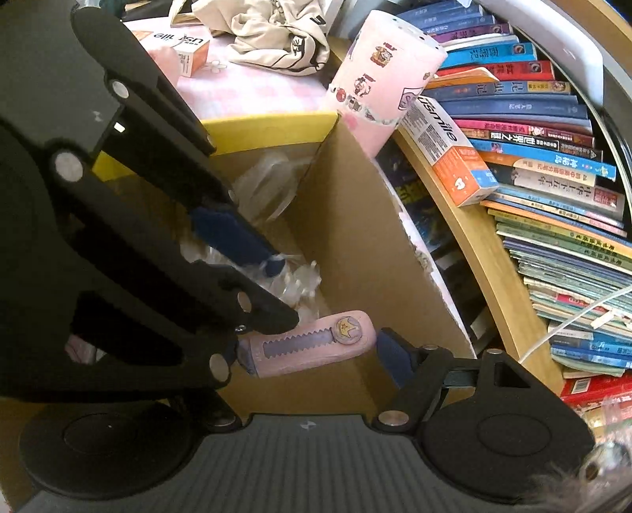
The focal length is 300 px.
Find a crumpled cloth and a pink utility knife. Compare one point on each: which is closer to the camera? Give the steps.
Crumpled cloth: at (276, 35), depth ≈ 33.1 cm
Pink utility knife: at (316, 343), depth ≈ 13.7 cm
Depths: 13.7 < 33.1
Closer to the camera: pink utility knife
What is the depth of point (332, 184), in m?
0.185
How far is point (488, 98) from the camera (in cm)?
26.0
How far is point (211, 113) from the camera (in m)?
0.287
